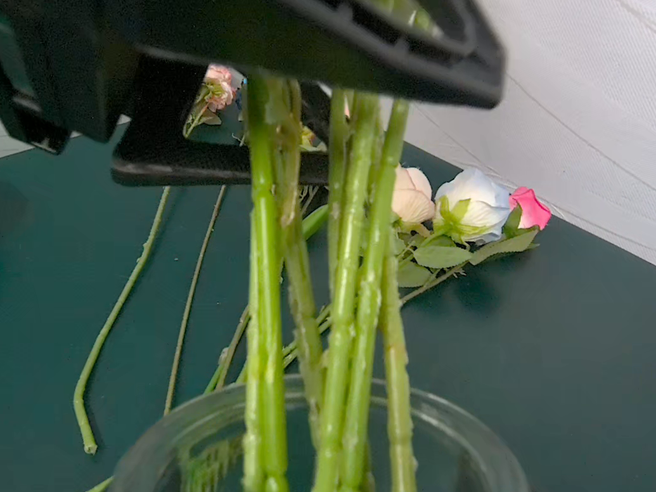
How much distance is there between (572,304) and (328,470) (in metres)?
0.426

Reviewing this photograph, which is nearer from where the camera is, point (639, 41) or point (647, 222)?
point (639, 41)

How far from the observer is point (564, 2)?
1.591 feet

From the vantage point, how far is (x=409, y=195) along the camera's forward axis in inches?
18.10

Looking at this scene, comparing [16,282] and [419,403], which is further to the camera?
[16,282]

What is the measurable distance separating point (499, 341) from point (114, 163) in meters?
0.355

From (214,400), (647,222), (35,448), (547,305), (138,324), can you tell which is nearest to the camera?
(214,400)

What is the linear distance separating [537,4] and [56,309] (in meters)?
0.589

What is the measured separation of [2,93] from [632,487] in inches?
15.73

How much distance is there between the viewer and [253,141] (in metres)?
0.101

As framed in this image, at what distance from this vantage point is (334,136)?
0.108 metres

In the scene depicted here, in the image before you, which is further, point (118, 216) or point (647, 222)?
point (647, 222)

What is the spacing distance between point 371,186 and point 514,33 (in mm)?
530

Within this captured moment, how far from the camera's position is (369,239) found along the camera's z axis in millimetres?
108

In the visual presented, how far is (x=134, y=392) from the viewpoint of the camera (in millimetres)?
301

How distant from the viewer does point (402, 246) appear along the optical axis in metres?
0.438

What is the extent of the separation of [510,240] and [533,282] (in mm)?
51

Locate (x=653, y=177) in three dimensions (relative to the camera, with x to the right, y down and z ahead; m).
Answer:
(0.354, -0.070, 0.478)

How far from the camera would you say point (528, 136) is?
0.560 meters

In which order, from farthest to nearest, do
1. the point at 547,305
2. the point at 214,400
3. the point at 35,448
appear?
the point at 547,305, the point at 35,448, the point at 214,400

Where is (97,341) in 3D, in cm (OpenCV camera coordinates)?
(-17.8, 6.8, 32.4)

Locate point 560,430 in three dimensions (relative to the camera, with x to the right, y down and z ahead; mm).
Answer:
(171, 127, 329)

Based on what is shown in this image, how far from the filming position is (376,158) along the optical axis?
0.354 feet
